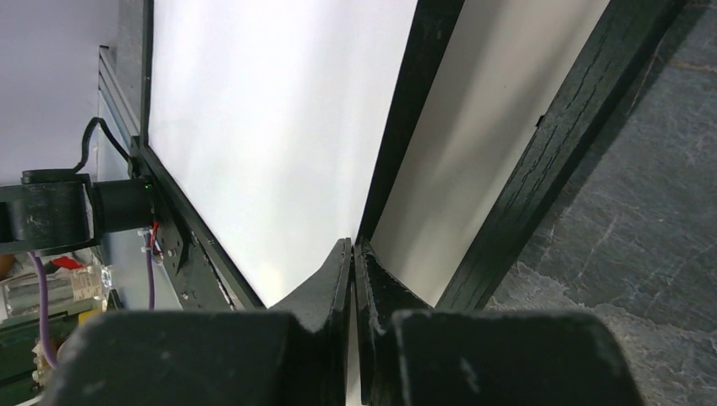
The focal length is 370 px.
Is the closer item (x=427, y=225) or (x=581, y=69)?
(x=581, y=69)

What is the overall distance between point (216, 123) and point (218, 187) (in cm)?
5.7

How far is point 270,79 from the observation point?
0.842 ft

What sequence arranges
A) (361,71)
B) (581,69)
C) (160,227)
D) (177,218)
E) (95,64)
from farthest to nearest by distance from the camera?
(95,64), (160,227), (177,218), (361,71), (581,69)

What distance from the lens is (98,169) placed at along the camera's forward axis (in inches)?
28.04

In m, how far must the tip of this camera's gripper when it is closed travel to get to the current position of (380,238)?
0.056

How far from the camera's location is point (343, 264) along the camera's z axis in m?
0.110

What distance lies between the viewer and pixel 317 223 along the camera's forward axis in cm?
23.7

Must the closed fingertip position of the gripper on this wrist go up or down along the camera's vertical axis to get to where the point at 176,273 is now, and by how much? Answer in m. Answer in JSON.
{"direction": "down", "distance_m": 0.068}

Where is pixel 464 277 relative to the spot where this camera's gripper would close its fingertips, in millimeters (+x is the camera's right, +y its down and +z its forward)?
(50, 16, 13)

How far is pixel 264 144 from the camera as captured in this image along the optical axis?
10.69 inches

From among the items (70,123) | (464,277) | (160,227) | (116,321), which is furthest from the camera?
(70,123)

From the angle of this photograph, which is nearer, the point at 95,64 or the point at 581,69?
the point at 581,69

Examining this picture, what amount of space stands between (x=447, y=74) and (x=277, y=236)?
0.170 m

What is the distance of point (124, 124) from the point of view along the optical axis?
53.4cm

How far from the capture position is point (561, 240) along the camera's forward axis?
13.8cm

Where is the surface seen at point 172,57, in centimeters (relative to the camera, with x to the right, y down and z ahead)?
(-18.7, -14.9, 37.0)

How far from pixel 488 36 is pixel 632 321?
0.386ft

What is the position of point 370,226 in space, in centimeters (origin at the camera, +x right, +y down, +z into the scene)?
(0.8, 1.2, 20.6)

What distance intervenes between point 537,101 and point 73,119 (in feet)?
2.504

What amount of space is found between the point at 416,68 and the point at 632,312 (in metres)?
0.129

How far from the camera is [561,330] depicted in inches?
1.27

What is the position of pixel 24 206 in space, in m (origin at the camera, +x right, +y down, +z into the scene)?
(-0.325, 0.002, 0.354)

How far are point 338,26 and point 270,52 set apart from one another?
7.0cm

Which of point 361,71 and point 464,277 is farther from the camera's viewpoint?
point 361,71

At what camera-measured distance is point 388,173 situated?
0.191 metres

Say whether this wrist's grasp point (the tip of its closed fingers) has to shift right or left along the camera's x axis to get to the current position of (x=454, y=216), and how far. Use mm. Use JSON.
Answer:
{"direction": "right", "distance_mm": 47}
